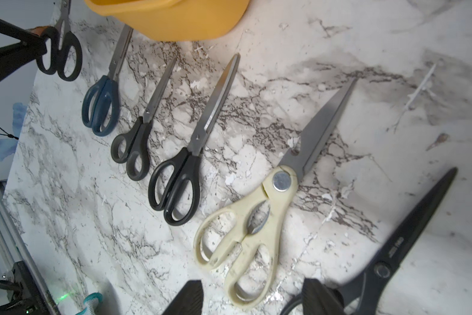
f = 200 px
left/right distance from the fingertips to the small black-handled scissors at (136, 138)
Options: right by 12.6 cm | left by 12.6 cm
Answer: left by 12.6 cm
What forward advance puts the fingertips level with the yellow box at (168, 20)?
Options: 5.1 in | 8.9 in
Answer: 5.1 in
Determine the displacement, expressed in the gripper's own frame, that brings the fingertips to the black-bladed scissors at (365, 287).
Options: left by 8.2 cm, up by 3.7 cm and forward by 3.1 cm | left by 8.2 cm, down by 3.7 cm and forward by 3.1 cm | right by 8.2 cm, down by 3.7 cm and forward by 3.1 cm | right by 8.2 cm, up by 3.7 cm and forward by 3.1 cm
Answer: right by 8.2 cm, down by 3.7 cm and forward by 3.1 cm
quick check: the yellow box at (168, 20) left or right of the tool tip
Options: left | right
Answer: left
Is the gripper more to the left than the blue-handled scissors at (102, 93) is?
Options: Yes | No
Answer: No
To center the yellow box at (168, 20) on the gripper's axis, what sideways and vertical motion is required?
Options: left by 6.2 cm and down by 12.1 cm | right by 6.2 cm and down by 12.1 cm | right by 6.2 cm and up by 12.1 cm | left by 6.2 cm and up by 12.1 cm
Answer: left by 6.2 cm and up by 12.1 cm
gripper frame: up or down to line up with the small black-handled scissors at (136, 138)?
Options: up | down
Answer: up
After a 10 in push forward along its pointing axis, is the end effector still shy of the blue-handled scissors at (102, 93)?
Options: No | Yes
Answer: No
